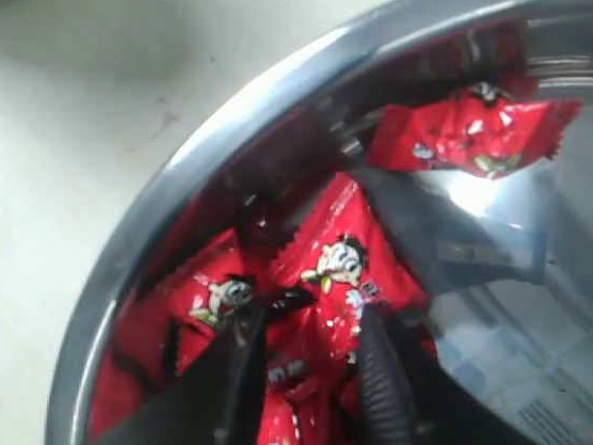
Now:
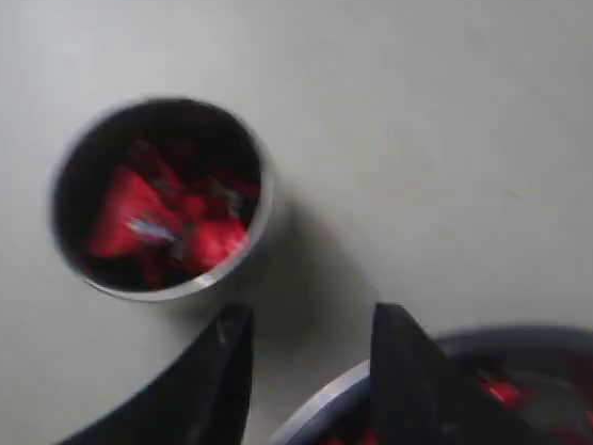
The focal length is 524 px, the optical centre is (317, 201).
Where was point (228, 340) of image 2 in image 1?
on the gripper
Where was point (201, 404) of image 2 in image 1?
on the gripper
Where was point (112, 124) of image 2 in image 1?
out of view
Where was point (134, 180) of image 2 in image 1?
out of view
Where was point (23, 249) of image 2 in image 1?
out of view
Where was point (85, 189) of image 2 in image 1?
out of view
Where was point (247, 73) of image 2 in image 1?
out of view
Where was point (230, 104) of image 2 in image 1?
out of view
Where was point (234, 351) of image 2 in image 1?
on the gripper
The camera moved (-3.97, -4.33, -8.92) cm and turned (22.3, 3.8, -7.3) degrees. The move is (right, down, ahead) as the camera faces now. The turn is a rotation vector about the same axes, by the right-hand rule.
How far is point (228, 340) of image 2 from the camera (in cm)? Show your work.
In image 1: it moves with the camera, so can't triangulate
Estimated depth ≈ 9.6 cm
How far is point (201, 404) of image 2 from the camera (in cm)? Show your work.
In image 1: it moves with the camera, so can't triangulate
Estimated depth ≈ 7.5 cm
